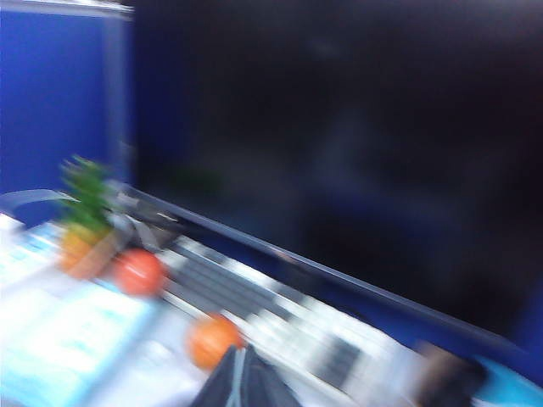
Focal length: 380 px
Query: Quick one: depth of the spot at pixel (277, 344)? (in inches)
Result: 23.1 inches.
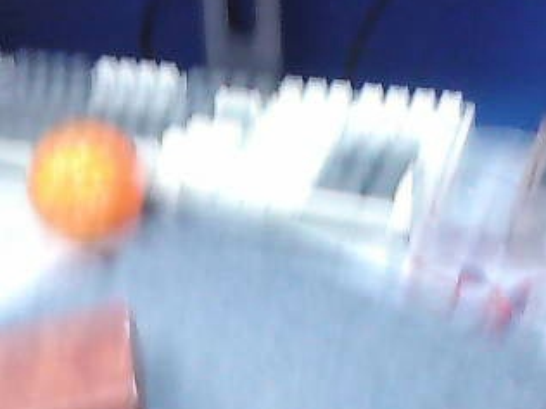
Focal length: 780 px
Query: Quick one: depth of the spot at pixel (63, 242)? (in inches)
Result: 20.4 inches.
